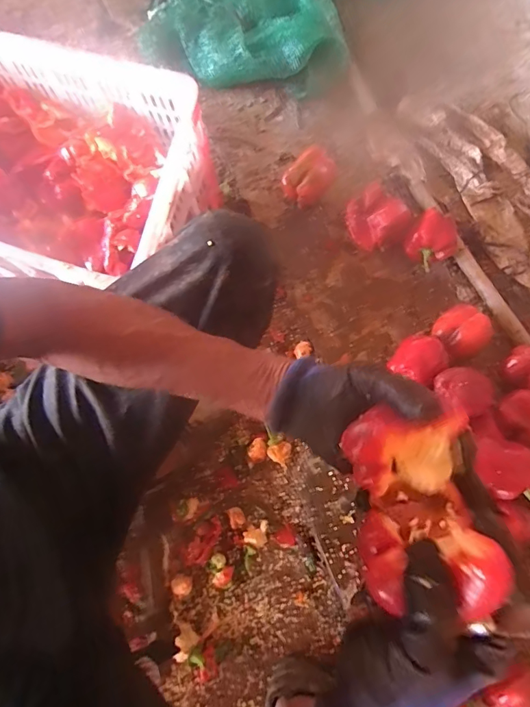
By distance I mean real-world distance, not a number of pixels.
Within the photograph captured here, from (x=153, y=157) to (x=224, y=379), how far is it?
1.773 feet

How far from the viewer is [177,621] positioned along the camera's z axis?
2.325 ft

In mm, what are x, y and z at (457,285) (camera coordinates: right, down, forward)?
(390, -138, 892)

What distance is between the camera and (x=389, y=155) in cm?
97.8

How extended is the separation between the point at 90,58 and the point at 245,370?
0.67m

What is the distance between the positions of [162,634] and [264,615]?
164 mm

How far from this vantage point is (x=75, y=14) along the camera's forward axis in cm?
122.1

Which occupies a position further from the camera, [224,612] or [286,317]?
[286,317]

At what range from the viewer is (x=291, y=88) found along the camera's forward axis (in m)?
1.03

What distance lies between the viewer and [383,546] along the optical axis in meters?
0.29

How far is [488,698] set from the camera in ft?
2.04

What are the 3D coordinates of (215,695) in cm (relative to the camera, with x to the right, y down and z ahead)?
(-7.7, 53.0, 68.4)

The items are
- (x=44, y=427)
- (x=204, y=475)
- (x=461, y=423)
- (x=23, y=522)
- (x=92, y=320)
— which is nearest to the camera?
(x=461, y=423)

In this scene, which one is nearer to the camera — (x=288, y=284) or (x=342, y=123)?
(x=288, y=284)

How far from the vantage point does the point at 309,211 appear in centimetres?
93.8

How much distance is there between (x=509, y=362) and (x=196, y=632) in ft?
2.31

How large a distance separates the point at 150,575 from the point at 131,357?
0.52 m

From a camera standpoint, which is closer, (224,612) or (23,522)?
(23,522)

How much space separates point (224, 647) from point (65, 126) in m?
0.94

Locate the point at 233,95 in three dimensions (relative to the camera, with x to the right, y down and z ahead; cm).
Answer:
(-7.5, -61.0, 104.2)

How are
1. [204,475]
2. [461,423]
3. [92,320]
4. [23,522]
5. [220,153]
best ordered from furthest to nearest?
[220,153], [204,475], [23,522], [92,320], [461,423]

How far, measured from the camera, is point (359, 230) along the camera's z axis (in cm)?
89.3

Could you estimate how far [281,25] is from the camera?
981 mm
